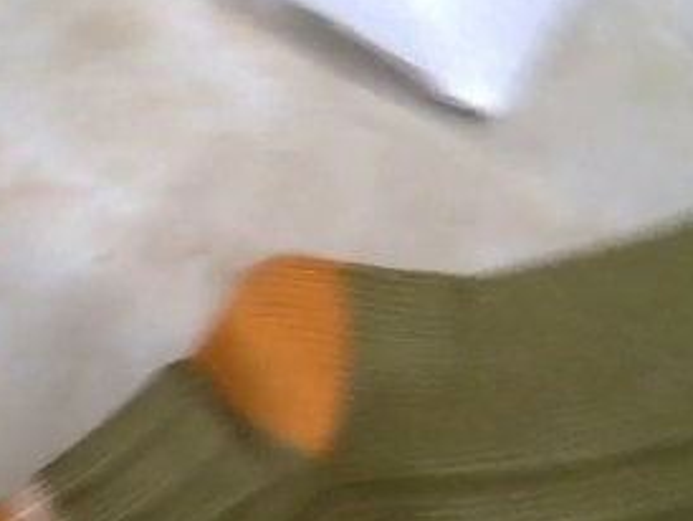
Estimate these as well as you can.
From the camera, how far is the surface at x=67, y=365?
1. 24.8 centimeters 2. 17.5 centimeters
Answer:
1
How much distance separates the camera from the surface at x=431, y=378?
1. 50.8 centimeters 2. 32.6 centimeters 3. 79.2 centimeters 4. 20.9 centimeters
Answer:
4
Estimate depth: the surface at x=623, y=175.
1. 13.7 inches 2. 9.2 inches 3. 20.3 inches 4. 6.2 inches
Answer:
2
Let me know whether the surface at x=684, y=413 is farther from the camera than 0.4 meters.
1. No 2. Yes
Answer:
1
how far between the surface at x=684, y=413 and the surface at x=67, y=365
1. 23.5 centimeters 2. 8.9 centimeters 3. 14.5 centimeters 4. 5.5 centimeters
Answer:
3
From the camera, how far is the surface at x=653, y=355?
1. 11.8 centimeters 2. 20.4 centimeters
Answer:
2
